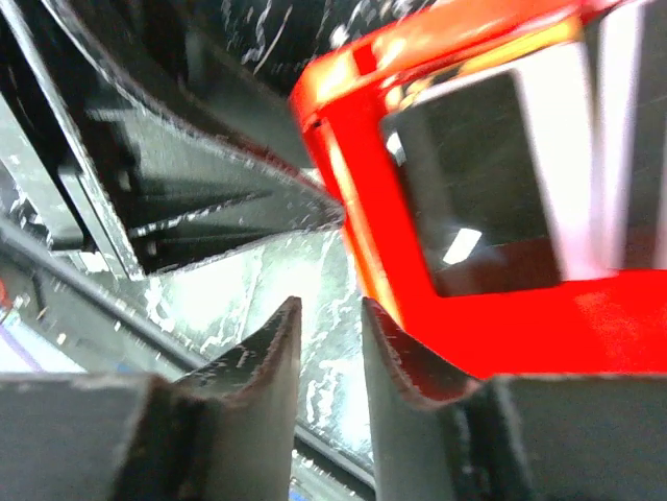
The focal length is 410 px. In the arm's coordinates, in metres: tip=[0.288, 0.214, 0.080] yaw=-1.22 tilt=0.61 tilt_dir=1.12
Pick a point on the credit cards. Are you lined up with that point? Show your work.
Credit cards: at (479, 188)
Going straight down, the gripper lands at: (361, 276)
Offset right in the image ≈ 0.039 m
Offset up in the image ≈ 0.033 m
Image right, in the arm's axes = (cos(yaw), sin(yaw)) = (cos(-1.22), sin(-1.22)) = (0.344, -0.939)
Image up, in the arm's axes = (-sin(yaw), cos(yaw)) = (0.939, 0.344)
Move = offset right · image right + offset up · image up = 0.039 · (0.344, -0.939) + 0.033 · (0.939, 0.344) = (0.044, -0.025) m
Goal = tip + move = (0.288, 0.214) + (0.044, -0.025) = (0.332, 0.189) m
Length of the move = √(0.044² + (-0.025)²) = 0.051 m
Lined up (within 0.02 m)? 0.051 ≥ 0.02, so no
